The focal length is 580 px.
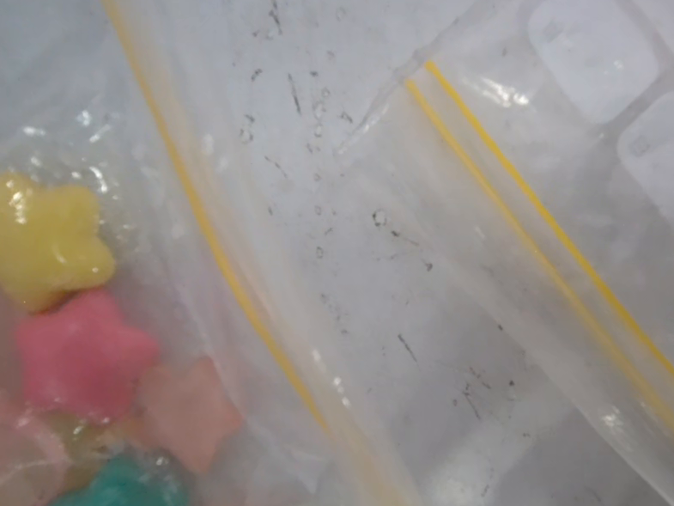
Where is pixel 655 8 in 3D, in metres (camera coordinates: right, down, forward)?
(0.071, -0.051, 0.123)

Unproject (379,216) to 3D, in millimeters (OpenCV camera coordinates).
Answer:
(10, -7, 125)

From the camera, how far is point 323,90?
0.410ft

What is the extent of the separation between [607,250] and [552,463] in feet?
0.159

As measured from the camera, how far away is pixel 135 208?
0.124m

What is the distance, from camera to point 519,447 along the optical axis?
12.6 centimetres

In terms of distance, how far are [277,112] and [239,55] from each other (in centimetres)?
1.2

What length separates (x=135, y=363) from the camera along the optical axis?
12.0 centimetres

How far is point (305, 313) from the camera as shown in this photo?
124mm

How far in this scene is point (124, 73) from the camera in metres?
0.124

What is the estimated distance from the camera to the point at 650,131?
0.123 meters

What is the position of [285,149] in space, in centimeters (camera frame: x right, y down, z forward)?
(-0.9, -1.9, 12.5)

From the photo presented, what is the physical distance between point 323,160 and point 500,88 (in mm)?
41

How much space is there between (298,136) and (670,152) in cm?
8.3

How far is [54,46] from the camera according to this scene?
4.89 inches

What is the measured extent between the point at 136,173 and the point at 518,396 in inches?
3.61

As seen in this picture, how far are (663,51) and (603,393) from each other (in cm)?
7.3

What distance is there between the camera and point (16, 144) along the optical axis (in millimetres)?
124
